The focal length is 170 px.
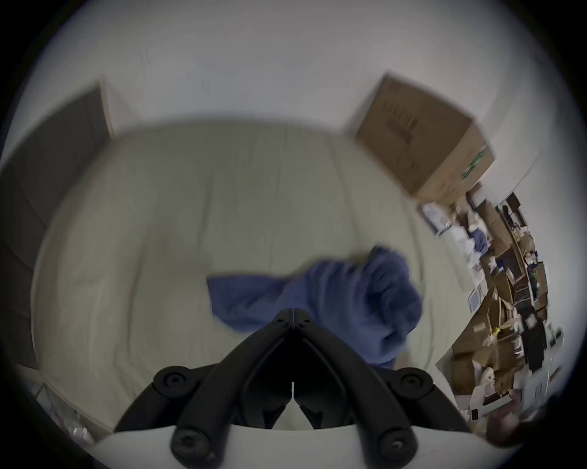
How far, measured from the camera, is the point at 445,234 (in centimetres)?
55.0

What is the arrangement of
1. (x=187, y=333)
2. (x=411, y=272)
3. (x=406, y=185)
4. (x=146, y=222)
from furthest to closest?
(x=406, y=185), (x=411, y=272), (x=146, y=222), (x=187, y=333)

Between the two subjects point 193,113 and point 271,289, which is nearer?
point 271,289

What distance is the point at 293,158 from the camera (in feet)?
1.60

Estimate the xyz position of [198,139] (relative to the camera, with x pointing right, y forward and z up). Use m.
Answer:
(-0.292, 0.430, 0.296)

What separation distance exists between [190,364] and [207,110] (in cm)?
82.9

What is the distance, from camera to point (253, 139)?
0.49 metres

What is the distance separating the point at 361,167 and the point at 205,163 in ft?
1.74

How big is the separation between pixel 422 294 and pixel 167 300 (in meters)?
0.59

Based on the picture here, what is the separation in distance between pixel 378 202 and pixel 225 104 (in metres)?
0.77

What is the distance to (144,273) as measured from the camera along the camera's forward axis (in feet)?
0.74

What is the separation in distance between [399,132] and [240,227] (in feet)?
2.76

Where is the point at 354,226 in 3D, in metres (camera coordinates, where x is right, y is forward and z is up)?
(0.152, 0.416, 0.023)

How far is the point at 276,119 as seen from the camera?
2.026ft

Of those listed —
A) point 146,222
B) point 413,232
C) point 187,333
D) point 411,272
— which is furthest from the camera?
point 413,232

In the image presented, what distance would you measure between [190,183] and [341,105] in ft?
3.15

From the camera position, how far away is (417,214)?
1.861 feet

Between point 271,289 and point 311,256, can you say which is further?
point 311,256

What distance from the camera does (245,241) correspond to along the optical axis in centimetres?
31.5

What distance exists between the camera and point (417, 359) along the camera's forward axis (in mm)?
285

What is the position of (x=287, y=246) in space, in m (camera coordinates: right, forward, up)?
(-0.013, 0.335, -0.021)

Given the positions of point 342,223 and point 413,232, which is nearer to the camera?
point 342,223

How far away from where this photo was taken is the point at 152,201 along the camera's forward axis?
293 millimetres
